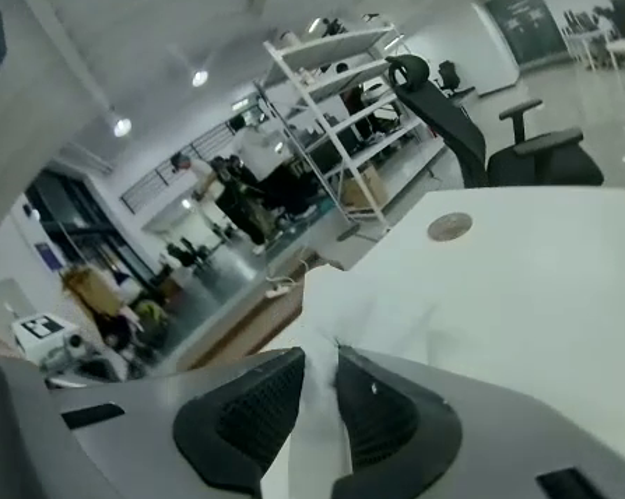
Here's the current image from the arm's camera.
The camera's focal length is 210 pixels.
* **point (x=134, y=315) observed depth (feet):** 7
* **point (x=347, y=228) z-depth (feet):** 8
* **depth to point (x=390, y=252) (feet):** 1
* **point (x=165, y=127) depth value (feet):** 18
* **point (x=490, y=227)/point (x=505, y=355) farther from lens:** point (x=490, y=227)
